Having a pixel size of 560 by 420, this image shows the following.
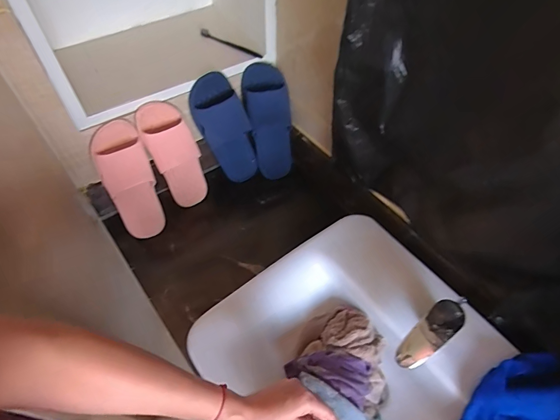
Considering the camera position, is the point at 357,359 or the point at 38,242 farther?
the point at 38,242

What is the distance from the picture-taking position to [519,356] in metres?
0.595

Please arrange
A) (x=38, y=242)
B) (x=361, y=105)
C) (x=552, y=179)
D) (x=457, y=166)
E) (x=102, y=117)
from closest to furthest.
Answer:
(x=552, y=179) < (x=457, y=166) < (x=361, y=105) < (x=102, y=117) < (x=38, y=242)

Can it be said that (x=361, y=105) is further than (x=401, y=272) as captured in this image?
No

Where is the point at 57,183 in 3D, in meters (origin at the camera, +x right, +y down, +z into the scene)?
(-0.454, -0.054, 0.767)

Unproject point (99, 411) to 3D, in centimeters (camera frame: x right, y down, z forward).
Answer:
(-17.7, 19.7, 36.9)

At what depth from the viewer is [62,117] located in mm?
672

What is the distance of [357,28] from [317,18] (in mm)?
301

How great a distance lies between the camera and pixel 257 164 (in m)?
0.922

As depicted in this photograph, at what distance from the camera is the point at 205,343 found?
64.9cm

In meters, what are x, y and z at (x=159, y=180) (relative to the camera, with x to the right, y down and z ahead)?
(-0.281, -0.070, 0.878)

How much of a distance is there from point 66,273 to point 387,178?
0.785m

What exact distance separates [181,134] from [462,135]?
0.524m

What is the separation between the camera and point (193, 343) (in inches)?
25.21

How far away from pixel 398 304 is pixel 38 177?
2.412 feet

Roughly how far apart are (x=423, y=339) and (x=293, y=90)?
63.7 cm

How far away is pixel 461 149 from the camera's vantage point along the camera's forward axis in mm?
546

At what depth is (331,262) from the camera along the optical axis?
730 mm

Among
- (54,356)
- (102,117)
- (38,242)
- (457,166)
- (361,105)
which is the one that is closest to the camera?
(54,356)

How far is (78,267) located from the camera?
926 millimetres

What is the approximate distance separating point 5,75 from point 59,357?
1.588 ft

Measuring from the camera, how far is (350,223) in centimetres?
75.3

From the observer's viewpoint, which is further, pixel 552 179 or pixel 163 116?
pixel 163 116
